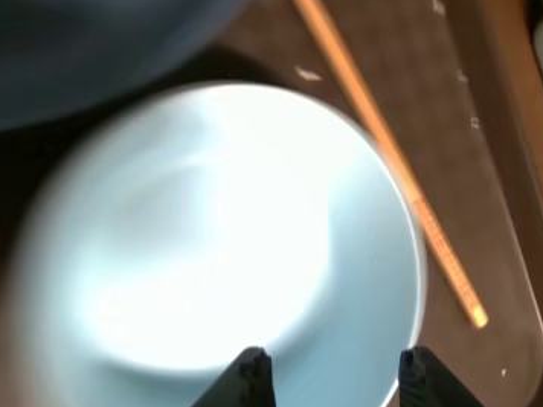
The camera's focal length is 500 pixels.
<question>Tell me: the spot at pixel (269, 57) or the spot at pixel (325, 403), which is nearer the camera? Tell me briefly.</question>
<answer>Closer: the spot at pixel (325, 403)</answer>
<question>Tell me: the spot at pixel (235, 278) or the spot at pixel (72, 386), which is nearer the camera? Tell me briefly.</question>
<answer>Closer: the spot at pixel (72, 386)</answer>
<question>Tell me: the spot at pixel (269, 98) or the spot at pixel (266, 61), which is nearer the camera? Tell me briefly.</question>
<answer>Closer: the spot at pixel (269, 98)</answer>
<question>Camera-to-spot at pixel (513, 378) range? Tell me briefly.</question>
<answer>About 24.6 centimeters.</answer>
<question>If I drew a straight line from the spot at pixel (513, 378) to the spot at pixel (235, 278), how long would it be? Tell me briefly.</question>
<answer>Straight line: 16.3 centimeters.</answer>
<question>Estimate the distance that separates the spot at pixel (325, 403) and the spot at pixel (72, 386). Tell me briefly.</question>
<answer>About 8.2 centimeters, straight-line.</answer>
